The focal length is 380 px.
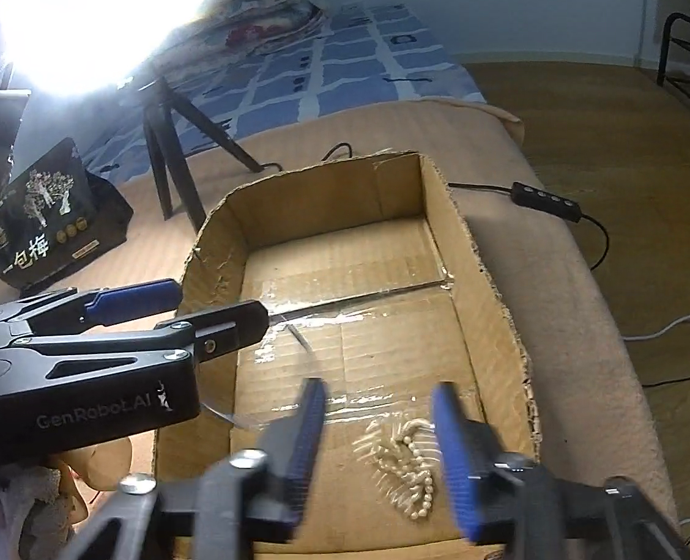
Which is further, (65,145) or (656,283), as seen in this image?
(656,283)

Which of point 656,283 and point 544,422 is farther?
point 656,283

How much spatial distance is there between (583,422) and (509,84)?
138.8 centimetres

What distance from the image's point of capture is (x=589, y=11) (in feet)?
3.541

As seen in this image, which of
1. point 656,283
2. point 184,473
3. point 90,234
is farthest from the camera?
point 656,283

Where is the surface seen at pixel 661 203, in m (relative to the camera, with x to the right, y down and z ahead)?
(0.778, -0.199, 0.676)

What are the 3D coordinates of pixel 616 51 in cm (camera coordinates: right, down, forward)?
(125.0, -110.9, 118.8)

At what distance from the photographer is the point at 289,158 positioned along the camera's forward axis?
0.432 m

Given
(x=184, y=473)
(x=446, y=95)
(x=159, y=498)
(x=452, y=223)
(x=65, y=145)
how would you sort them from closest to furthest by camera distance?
(x=159, y=498)
(x=184, y=473)
(x=452, y=223)
(x=65, y=145)
(x=446, y=95)

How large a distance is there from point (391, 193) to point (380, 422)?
17.5cm

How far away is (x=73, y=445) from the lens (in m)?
0.074

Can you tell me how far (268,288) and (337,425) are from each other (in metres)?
0.124

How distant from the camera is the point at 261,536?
6.4cm

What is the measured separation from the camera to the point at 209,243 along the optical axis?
10.58 inches

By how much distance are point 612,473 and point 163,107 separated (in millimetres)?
449

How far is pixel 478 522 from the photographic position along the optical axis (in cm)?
6.2

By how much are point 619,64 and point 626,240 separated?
1336 mm

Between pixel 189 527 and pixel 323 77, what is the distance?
733mm

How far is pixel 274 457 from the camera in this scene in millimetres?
81

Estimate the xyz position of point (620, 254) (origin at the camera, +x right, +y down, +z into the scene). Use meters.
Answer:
(0.563, -0.058, 0.623)

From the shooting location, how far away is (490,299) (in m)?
0.179

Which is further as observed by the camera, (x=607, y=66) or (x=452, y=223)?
(x=607, y=66)

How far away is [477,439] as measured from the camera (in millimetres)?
85
